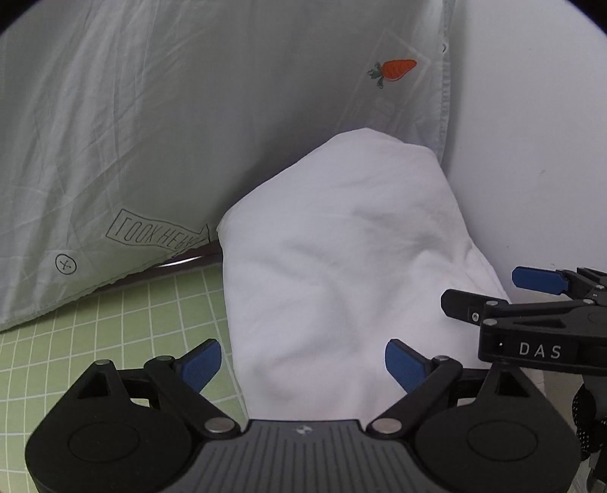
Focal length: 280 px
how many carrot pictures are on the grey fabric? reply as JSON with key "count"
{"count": 1}
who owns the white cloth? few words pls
can't tell from the photo
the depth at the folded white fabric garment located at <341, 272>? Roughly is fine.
0.19 metres.
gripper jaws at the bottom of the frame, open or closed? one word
open
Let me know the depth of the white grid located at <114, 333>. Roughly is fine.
0.27 metres.
